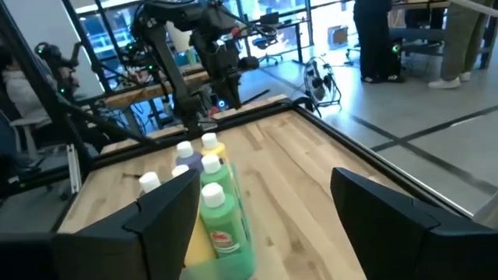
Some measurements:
**Which way, left or right, should a helper shove the yellow bottle at [201, 253], as seen by the camera, so the gap between it and the gripper grows?**
Left.

**From the camera's view, is it false that the yellow bottle at [201, 253] is to the right of the gripper?**
Yes.

